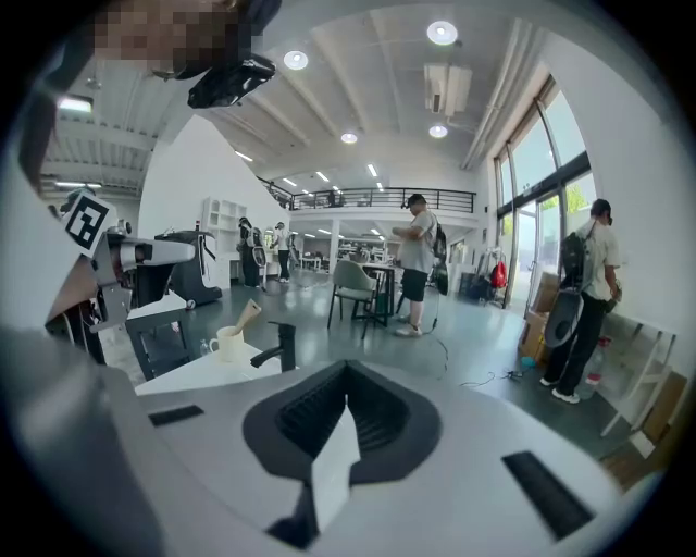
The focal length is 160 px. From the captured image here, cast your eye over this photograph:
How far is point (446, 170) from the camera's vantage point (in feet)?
16.626

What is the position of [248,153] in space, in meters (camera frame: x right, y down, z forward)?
(-4.891, -5.988, 5.936)

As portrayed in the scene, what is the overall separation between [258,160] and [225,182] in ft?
18.454

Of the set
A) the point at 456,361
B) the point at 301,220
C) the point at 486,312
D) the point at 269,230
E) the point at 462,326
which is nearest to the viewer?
the point at 456,361

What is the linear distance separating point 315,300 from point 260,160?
8274mm

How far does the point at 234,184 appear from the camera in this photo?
3032mm

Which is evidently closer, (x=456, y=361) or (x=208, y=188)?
(x=456, y=361)

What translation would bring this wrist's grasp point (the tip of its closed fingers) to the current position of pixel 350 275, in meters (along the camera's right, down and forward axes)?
(0.002, -0.089, 1.445)

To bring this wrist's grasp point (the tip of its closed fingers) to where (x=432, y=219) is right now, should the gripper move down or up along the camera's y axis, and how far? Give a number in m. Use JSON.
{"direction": "up", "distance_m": 0.718}

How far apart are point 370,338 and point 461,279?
5.127m

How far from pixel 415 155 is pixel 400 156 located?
602 mm

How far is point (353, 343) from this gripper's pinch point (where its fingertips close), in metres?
1.598

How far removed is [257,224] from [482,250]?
6620 millimetres

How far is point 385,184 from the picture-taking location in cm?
664.2

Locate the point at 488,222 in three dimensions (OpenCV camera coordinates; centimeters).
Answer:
(409.2, -170.2, 390.6)

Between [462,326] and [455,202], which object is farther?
[455,202]

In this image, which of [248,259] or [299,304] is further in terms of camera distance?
[248,259]

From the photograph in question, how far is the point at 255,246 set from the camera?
3140 mm

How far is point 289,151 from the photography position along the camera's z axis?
654.5 centimetres

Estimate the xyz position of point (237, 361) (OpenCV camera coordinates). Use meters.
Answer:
(-0.377, 0.273, 0.449)

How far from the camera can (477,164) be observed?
170.54 inches

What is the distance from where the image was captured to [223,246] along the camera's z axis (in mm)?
2994

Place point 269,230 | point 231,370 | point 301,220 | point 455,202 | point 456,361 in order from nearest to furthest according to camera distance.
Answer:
point 231,370, point 456,361, point 269,230, point 455,202, point 301,220

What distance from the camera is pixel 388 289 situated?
2029 millimetres

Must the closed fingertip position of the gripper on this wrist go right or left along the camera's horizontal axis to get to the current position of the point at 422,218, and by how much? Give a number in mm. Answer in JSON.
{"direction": "right", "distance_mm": 784}

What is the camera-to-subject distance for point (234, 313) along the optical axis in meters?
1.896

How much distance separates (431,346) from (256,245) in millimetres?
3613
